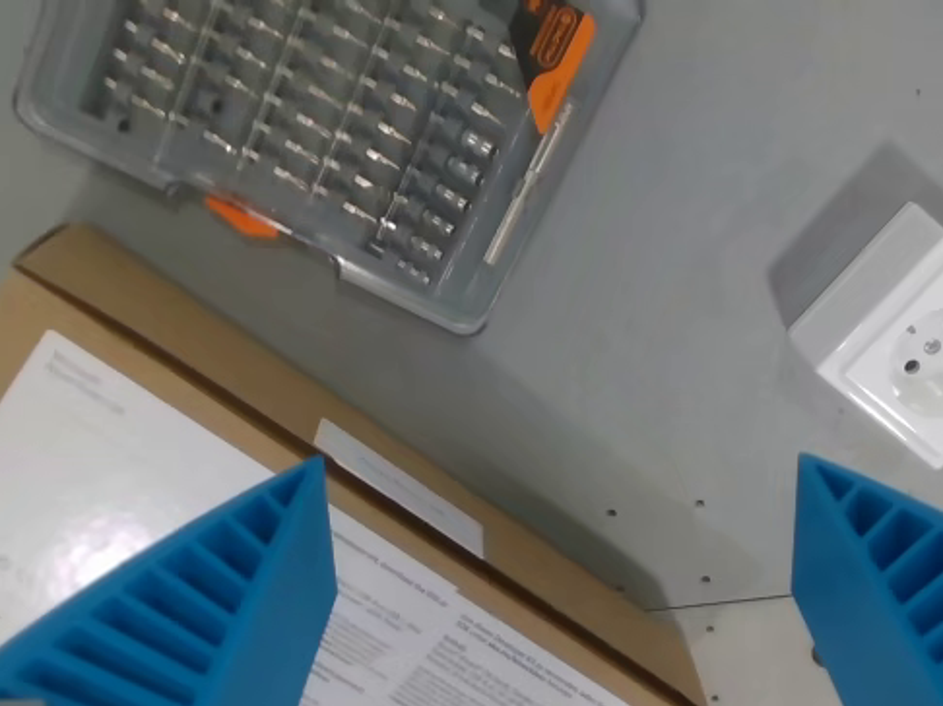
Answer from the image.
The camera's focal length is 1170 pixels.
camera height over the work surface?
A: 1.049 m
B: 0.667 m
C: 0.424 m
C
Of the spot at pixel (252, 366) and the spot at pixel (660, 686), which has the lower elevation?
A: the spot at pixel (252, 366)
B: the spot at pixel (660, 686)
A
